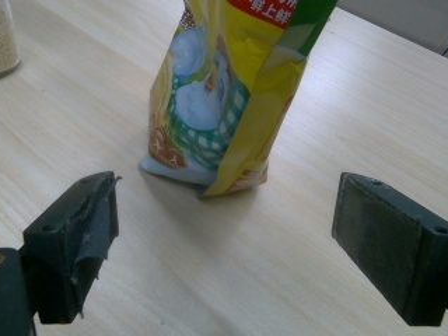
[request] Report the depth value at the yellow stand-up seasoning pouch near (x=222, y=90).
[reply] 125 mm
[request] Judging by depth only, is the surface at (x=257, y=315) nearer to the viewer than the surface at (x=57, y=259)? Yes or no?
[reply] No
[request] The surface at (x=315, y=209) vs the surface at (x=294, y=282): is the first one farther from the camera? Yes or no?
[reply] Yes
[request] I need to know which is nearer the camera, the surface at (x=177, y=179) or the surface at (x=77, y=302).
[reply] The surface at (x=77, y=302)
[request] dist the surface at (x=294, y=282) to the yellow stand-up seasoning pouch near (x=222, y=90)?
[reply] 106 mm
